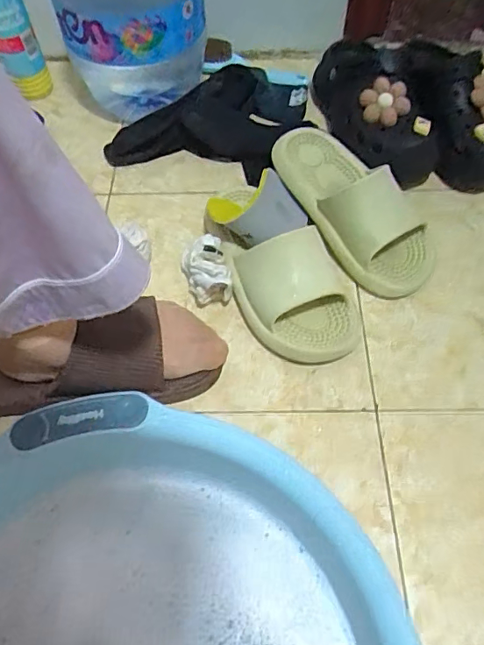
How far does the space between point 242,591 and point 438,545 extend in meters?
0.184

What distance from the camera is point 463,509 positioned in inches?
17.17

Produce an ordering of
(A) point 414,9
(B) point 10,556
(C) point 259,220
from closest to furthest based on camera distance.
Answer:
(B) point 10,556, (C) point 259,220, (A) point 414,9

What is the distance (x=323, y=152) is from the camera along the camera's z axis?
1.990 ft

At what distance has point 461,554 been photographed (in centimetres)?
41.8

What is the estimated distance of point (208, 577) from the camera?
0.355 m

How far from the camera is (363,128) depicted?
627 mm

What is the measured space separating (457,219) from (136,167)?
0.425 meters

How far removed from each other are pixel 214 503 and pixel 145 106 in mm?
606

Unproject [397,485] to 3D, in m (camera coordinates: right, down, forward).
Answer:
(0.141, 0.149, 0.451)

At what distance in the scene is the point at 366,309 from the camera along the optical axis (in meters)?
0.548

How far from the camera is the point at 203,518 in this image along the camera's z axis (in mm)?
379

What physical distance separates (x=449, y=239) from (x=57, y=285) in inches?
17.76

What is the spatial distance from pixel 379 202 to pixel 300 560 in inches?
13.85

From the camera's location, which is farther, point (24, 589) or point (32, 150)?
point (24, 589)

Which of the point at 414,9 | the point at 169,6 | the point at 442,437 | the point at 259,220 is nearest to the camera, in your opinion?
the point at 442,437

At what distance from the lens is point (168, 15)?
1.949 ft

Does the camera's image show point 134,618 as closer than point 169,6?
Yes

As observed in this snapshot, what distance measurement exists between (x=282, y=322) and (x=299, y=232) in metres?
0.096

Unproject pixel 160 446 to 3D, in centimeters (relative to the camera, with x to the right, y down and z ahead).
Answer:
(-5.9, 8.9, 35.5)

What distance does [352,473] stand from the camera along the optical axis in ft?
1.502

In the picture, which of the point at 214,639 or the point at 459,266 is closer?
the point at 214,639

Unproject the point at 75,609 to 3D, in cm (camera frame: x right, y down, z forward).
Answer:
(-11.6, 20.1, 34.8)
